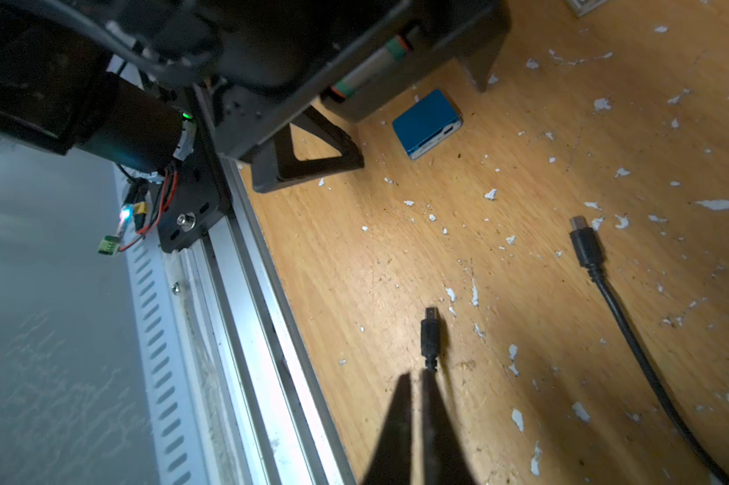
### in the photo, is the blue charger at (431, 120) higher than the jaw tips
Yes.

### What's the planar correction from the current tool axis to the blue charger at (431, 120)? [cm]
Move the gripper 1.4 centimetres right and 5.7 centimetres up.

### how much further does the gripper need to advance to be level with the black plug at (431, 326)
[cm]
Around 6.0 centimetres to go.

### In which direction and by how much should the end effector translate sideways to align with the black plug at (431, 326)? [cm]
From here, 1.2 centimetres right.

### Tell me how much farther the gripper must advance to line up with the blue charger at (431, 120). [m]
Around 0.144 metres to go.

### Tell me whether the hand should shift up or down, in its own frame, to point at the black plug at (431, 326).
To aim directly at the black plug at (431, 326), the end effector must shift, in its own frame, down.

